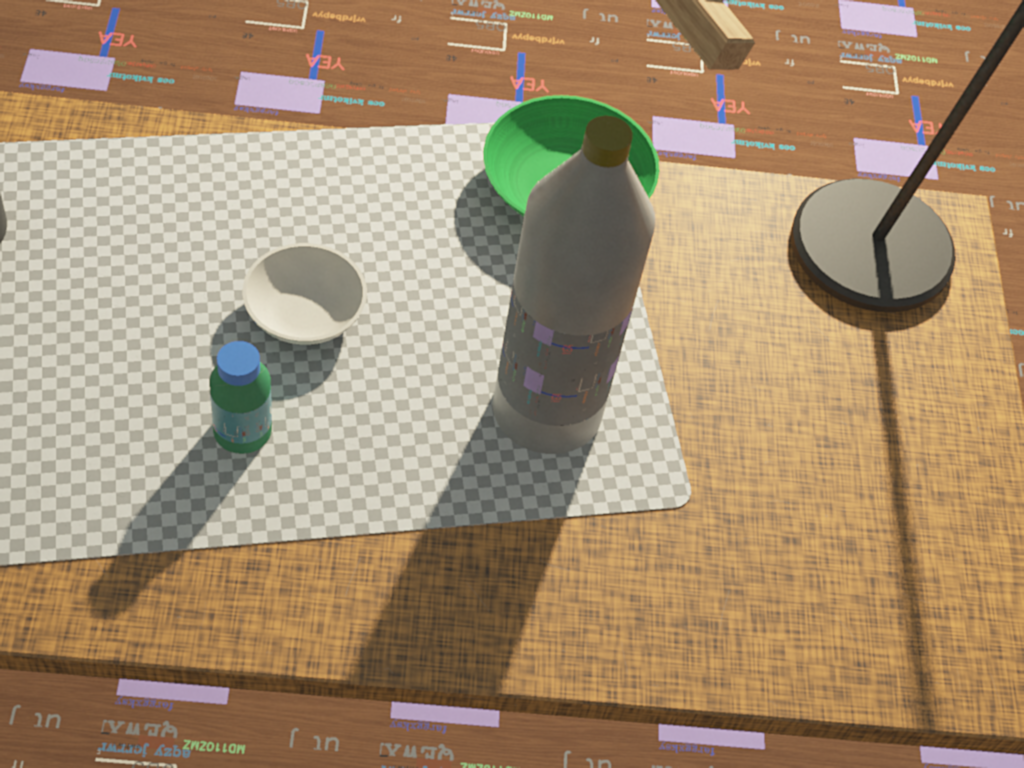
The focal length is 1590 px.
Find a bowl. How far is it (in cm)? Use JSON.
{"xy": [304, 293], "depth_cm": 129.1}
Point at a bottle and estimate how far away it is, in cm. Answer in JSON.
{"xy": [573, 293], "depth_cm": 106.9}
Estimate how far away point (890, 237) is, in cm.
137.7
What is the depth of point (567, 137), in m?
1.414
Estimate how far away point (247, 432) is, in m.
1.181
